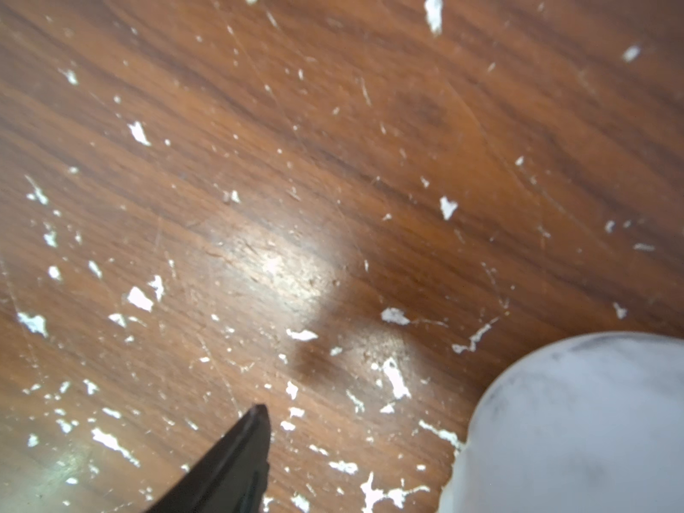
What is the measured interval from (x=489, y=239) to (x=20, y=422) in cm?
24.0

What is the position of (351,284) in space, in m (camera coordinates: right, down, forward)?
(0.003, 0.008, 0.093)

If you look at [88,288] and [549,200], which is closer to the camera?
[549,200]

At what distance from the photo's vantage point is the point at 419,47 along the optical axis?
7.0 centimetres

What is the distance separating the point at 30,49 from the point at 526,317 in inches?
6.63

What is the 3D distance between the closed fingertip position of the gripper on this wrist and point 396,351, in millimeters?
24

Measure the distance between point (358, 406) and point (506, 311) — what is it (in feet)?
0.203

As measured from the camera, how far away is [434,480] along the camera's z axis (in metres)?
0.110

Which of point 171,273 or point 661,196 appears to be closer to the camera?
point 661,196

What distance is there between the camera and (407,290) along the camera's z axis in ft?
0.294

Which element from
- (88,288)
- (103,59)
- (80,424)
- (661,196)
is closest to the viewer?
(661,196)

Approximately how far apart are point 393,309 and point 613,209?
0.064m

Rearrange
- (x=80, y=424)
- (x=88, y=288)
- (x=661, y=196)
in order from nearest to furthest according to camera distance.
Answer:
(x=661, y=196) < (x=88, y=288) < (x=80, y=424)

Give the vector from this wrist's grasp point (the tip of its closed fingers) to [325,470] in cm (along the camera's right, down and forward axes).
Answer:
(-1.4, 3.3, 2.7)

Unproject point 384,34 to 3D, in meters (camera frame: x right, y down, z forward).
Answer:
(0.011, -0.051, 0.071)

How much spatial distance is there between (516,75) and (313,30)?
0.169ft

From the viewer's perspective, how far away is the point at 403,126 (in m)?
0.076

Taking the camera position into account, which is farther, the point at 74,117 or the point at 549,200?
the point at 74,117

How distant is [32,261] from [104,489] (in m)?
0.123

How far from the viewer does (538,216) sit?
7.5 centimetres

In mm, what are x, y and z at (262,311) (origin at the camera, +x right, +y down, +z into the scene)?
(-28, 18, 105)

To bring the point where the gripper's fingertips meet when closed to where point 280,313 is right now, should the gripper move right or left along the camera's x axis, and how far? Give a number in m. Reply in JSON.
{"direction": "left", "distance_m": 0.029}

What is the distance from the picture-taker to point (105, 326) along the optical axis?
0.411 feet

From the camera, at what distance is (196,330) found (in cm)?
11.5

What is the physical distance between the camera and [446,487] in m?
0.104

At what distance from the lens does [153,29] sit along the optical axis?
8.4 centimetres

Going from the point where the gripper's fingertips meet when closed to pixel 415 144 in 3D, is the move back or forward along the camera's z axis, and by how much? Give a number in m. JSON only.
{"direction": "back", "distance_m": 0.018}
